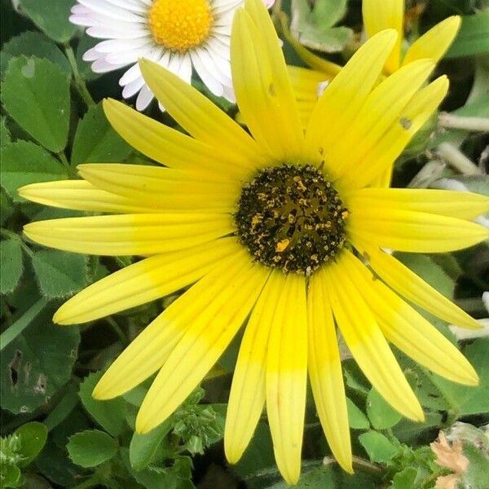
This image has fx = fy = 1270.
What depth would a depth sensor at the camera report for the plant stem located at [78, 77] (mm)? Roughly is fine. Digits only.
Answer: 166
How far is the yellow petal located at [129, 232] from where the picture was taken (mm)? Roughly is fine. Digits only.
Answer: 145
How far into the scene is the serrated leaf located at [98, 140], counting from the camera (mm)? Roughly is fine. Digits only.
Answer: 160
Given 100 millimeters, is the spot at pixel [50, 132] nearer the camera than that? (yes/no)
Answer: No
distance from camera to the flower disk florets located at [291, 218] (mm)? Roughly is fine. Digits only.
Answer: 157
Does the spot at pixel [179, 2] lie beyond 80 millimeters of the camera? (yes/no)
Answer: Yes
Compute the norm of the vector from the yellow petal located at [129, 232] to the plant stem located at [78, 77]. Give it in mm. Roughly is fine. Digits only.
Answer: 31
